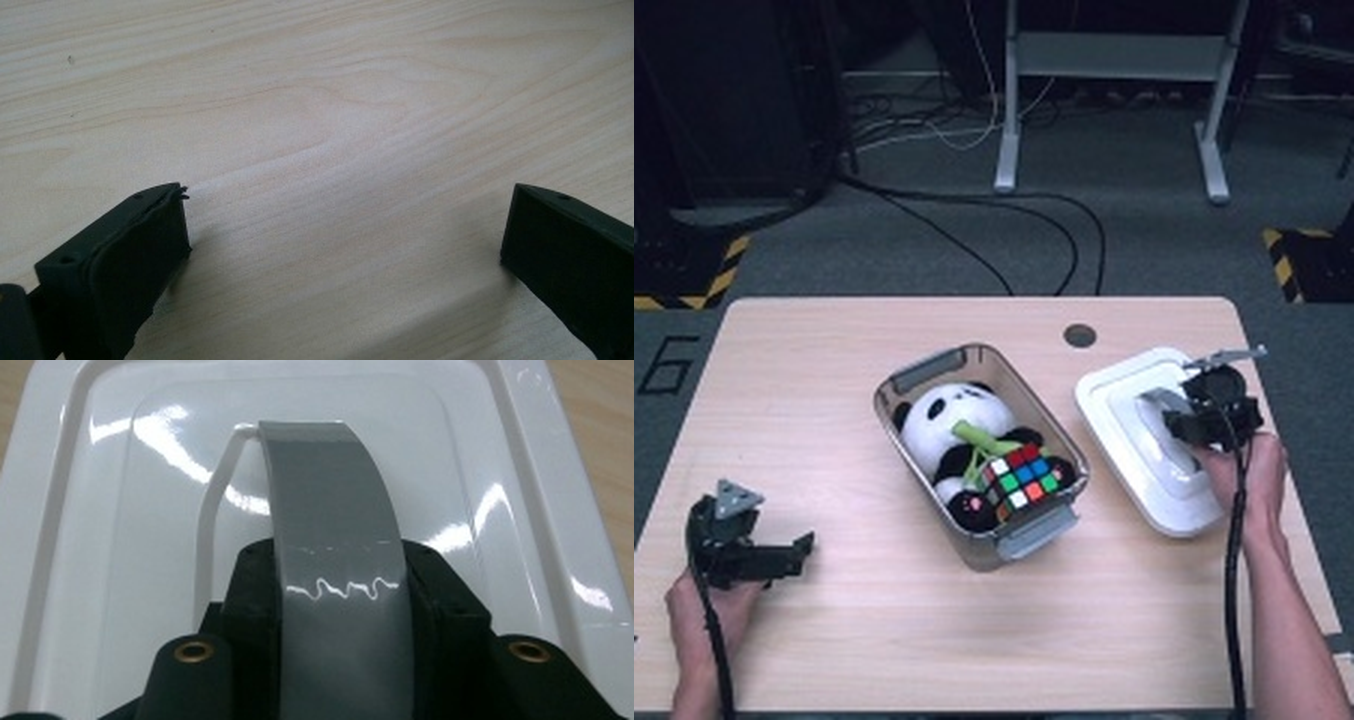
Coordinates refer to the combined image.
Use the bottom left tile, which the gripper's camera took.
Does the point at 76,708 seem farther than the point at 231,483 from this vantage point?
No

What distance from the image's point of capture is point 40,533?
11.6 centimetres

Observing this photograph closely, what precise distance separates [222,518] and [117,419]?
2.09 inches

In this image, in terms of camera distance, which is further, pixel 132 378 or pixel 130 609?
pixel 132 378

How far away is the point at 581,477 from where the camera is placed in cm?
13.4

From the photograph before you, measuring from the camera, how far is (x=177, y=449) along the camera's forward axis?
14.2 centimetres

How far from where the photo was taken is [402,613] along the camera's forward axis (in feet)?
0.254

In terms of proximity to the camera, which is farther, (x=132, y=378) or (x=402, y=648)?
(x=132, y=378)

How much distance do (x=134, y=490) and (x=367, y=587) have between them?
8.7 cm

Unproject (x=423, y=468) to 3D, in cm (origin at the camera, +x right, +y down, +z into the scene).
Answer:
(3.1, -2.1, 13.9)

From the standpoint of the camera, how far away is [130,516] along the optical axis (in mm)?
129

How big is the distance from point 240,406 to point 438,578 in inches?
3.89

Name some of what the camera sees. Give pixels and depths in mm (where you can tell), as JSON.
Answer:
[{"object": "lid", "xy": [106, 503], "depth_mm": 132}, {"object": "curved grey handle", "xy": [328, 490]}]

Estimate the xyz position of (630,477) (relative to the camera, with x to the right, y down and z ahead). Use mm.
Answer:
(151, -30, 232)

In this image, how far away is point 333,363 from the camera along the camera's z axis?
163 millimetres

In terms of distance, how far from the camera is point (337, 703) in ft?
0.235

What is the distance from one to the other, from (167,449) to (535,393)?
0.116 meters

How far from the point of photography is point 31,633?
10.7cm
